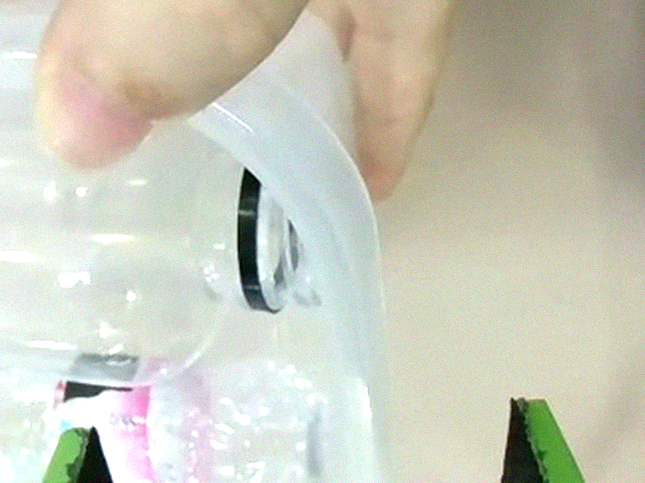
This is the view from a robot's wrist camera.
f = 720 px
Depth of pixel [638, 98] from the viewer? 332 mm.
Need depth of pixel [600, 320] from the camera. 411 mm.
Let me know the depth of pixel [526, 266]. 399 mm.
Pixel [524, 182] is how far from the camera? 371 mm.
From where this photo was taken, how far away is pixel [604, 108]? 338 mm.
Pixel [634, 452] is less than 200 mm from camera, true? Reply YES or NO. NO.
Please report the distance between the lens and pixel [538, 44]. 327 mm.
